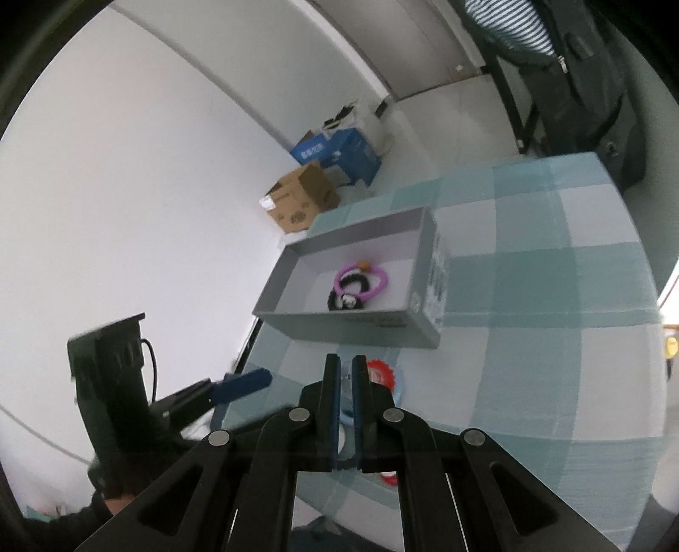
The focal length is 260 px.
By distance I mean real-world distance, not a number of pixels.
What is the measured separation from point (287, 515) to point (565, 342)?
0.183 m

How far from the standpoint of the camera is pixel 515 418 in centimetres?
12.7

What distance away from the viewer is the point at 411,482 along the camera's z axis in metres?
0.050

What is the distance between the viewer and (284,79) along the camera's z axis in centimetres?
116.6

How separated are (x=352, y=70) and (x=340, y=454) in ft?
8.152

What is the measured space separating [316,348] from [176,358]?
0.884 m

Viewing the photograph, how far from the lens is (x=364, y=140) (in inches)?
48.46

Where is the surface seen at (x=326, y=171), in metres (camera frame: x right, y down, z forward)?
(-0.103, -0.637, 1.256)

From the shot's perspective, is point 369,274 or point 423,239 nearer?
point 423,239

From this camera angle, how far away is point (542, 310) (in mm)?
151

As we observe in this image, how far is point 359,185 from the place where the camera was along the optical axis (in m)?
1.272

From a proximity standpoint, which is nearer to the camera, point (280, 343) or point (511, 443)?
point (511, 443)

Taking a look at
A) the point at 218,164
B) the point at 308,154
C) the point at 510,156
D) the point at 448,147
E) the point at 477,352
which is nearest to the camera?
the point at 477,352

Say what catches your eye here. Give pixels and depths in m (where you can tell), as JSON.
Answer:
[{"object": "purple ring", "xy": [382, 278]}, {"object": "red round charm", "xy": [379, 375], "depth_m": 0.131}, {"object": "grey open box", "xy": [352, 325], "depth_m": 0.200}]

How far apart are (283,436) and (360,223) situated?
0.206 metres

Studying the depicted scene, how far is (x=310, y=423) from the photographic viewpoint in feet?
0.244

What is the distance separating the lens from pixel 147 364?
0.726m

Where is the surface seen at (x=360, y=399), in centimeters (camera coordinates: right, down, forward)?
(0.5, 3.7, 8.7)
